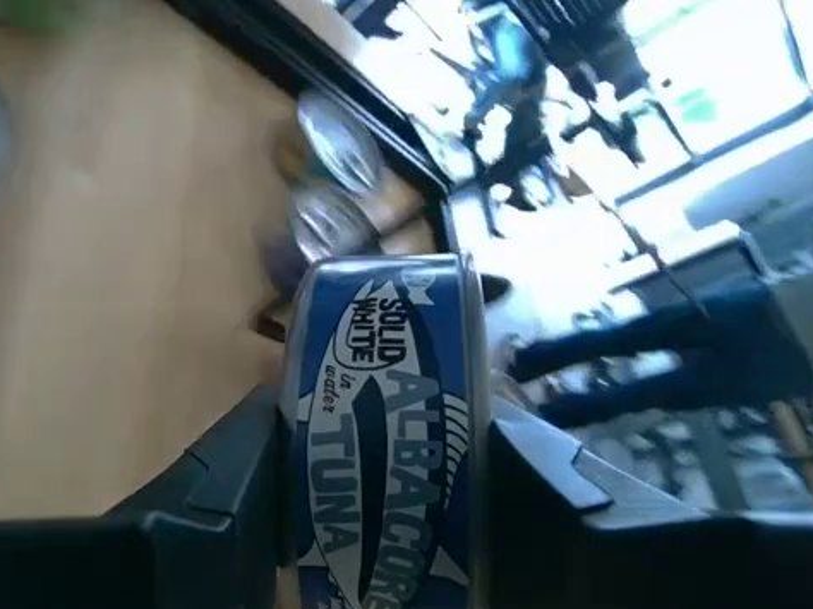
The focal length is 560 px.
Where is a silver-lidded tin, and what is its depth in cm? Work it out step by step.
Location: (386, 397)
Opposite edges: (289, 436), (486, 436)
Size in the image = 486 - 289 = 197 px
Real size: about 2.9 cm
Distance from the camera = focal length * real size / size in the image = 560 * 2.9 / 197 = 8.2 cm
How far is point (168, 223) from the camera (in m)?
0.298
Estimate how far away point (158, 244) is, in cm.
28.8
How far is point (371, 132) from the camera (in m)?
0.476
